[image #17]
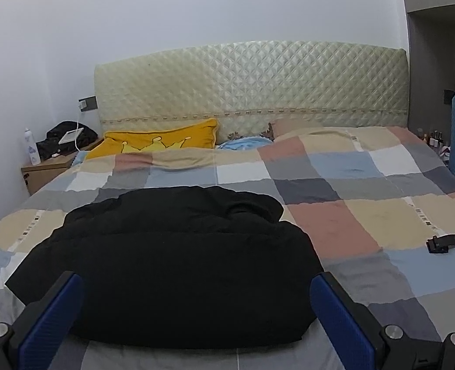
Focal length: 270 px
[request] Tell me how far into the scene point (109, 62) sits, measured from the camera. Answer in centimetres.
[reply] Looks like 133.8 centimetres.
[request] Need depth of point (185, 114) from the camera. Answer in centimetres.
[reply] 137.5 centimetres.
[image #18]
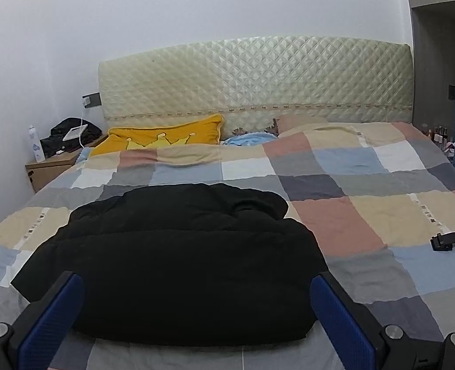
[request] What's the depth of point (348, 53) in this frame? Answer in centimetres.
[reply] It's 112.8 centimetres away.
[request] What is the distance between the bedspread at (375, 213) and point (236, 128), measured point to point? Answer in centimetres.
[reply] I'd say 88.0 centimetres.
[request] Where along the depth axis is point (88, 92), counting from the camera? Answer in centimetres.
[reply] Depth: 152.0 centimetres.
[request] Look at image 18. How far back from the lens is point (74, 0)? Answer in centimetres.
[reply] That's 122.1 centimetres.
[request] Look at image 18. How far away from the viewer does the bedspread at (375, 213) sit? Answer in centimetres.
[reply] I'd estimate 66.5 centimetres.
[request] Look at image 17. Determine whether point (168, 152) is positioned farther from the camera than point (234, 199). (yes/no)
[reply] Yes.
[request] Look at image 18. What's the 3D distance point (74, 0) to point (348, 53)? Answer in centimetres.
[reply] Just about 165.4 centimetres.
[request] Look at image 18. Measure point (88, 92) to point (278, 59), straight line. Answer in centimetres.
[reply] Around 119.2 centimetres, point to point.
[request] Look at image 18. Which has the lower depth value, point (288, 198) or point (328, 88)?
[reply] Going with point (288, 198).
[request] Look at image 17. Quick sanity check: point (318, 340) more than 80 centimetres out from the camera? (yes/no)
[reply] No.
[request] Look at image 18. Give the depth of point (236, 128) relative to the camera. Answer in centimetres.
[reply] It's 137.9 centimetres away.
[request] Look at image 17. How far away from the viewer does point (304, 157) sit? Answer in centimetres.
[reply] About 100.2 centimetres from the camera.
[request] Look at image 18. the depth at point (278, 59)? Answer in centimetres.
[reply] The depth is 121.3 centimetres.
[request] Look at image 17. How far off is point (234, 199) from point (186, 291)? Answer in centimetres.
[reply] Around 22.2 centimetres.
